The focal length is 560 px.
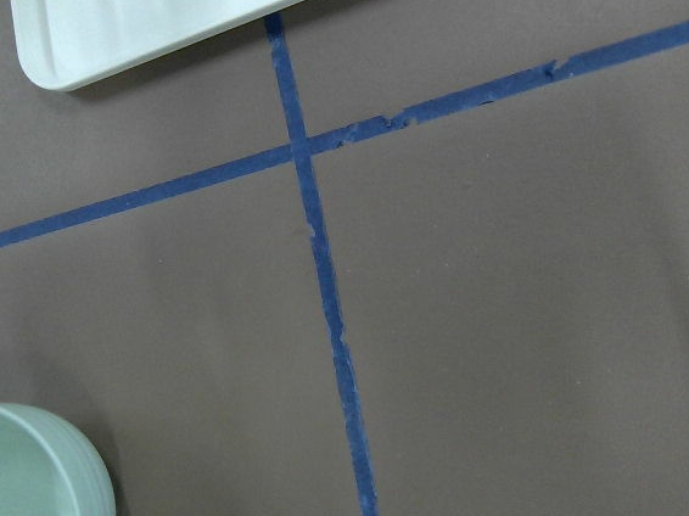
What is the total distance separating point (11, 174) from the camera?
0.364 metres

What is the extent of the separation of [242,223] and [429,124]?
0.114 metres

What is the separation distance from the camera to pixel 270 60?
12.25 inches

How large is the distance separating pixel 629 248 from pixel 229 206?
0.204 meters

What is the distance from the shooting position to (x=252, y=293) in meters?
0.311

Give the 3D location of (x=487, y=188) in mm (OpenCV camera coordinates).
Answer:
(70, -34, 275)

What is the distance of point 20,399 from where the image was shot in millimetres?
357

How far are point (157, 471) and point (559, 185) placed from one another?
269 mm

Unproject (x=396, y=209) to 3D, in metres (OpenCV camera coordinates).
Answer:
(0.026, -0.025, 0.288)

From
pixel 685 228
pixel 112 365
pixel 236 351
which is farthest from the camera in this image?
pixel 112 365

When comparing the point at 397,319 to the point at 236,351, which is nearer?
the point at 397,319

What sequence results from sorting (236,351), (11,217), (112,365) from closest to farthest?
1. (236,351)
2. (112,365)
3. (11,217)

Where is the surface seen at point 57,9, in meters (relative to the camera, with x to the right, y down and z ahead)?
(-0.183, -0.159, 0.354)

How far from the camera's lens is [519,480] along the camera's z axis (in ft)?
0.879

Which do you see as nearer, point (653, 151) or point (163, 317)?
point (653, 151)

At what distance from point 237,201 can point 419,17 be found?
137 mm

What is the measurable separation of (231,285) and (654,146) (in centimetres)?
22.1

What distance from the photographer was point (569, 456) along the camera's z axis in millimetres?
262

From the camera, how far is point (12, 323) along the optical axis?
0.360 meters

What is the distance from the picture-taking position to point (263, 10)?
30.3 cm

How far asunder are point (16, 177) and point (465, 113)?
288 mm

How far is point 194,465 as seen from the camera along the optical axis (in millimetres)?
318

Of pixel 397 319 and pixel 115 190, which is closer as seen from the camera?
pixel 397 319
